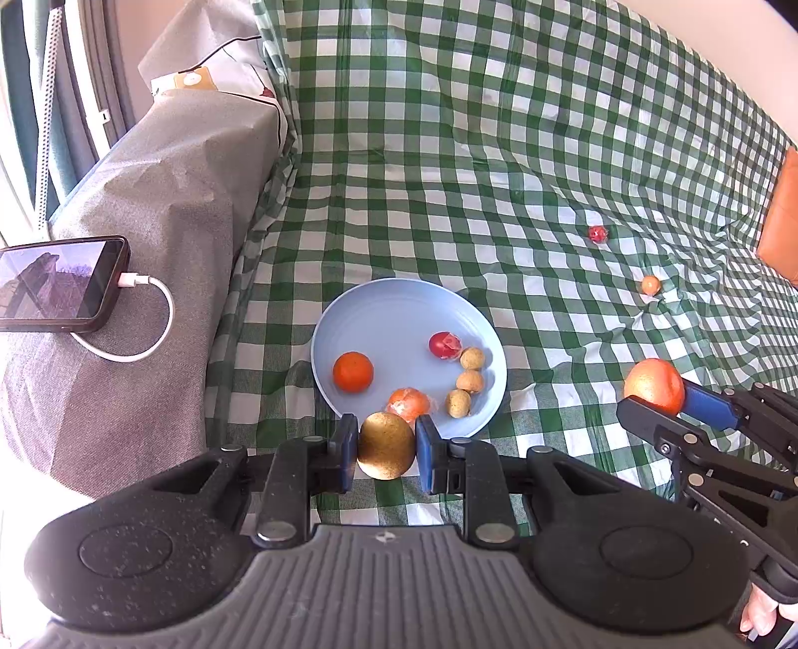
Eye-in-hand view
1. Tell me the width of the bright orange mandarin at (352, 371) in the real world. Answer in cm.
I'd estimate 3.7 centimetres.
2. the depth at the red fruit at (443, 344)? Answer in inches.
14.4 inches, roughly.
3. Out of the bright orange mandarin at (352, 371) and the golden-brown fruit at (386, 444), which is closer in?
It's the golden-brown fruit.
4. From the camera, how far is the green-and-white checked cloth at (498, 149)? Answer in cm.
Close to 56.5 centimetres.
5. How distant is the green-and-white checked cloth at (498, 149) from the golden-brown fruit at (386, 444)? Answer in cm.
That's roughly 59.4 centimetres.
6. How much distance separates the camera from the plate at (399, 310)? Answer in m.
Estimated at 0.400 metres.
